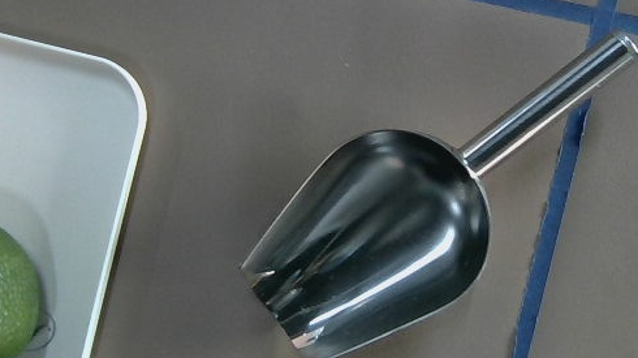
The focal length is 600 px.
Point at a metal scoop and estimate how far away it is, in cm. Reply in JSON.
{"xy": [380, 240], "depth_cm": 31.5}
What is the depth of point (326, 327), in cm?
33.0
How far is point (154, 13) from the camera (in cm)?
36.4
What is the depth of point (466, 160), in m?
0.29
